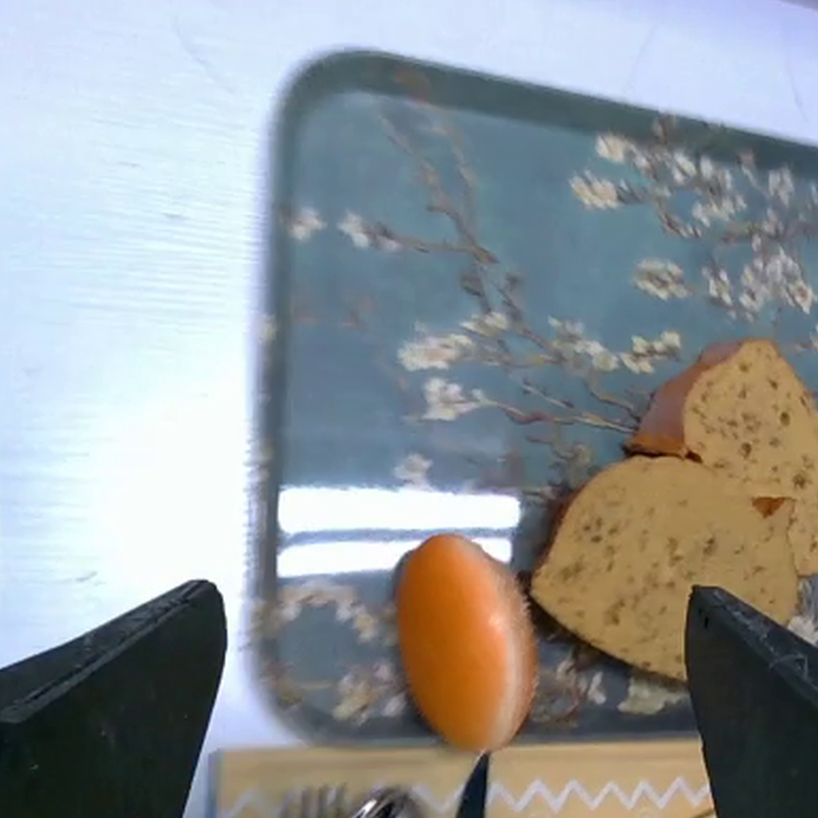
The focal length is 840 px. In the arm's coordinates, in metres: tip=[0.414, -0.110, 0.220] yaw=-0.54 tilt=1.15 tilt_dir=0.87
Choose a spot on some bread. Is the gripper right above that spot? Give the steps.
Bread: at (655, 527)
Going straight down, the gripper lands at: (305, 660)
Gap right in the image ~ 0.135 m
Gap up in the image ~ 0.055 m
Image right, in the arm's axes = (cos(yaw), sin(yaw)) = (cos(-0.54), sin(-0.54)) = (0.858, -0.514)
Image up, in the arm's axes = (-sin(yaw), cos(yaw)) = (0.514, 0.858)
Move = gap right * image right + gap up * image up = 0.135 * (0.858, -0.514) + 0.055 * (0.514, 0.858) = (0.144, -0.022) m
Goal = tip + move = (0.414, -0.110) + (0.144, -0.022) = (0.558, -0.132) m
Distance to move = sqrt(0.144**2 + (-0.022)**2) = 0.146 m
Lined up (within 0.02 m)? 0.146 >= 0.02, so no
